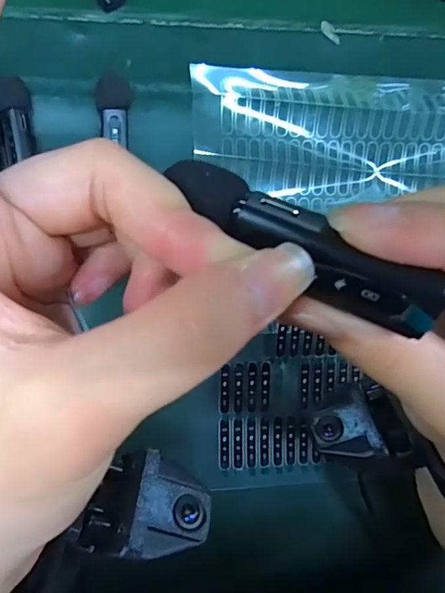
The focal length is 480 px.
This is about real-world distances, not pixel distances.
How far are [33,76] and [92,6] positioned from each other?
2.50 inches

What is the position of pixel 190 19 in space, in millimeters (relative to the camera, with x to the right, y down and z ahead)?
(-22, -179, 311)

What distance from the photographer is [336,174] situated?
1.062ft

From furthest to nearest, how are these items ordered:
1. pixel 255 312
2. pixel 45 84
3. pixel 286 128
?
pixel 286 128 > pixel 45 84 > pixel 255 312

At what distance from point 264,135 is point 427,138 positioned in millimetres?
111

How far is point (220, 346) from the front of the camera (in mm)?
84

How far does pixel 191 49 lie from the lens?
306 millimetres

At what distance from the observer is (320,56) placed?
0.324 meters

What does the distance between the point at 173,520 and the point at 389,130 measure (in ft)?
0.913

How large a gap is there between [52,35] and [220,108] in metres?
0.108

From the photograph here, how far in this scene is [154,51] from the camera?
299 mm

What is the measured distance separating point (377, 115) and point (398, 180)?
0.147ft

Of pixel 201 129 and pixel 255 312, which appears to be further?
pixel 201 129

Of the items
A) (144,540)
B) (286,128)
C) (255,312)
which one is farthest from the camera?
(286,128)

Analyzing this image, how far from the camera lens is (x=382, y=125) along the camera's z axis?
32.1cm

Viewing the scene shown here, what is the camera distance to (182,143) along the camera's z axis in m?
0.290

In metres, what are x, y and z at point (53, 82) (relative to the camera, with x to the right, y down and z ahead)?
(-0.101, -0.128, 0.277)

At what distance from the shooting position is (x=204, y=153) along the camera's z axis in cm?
29.2

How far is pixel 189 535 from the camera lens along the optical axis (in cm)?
14.5

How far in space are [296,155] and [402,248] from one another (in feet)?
0.773

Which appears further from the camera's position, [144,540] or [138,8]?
[138,8]

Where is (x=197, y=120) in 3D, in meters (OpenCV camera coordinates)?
(-0.016, -0.106, 0.290)

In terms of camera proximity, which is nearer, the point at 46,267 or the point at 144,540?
the point at 46,267
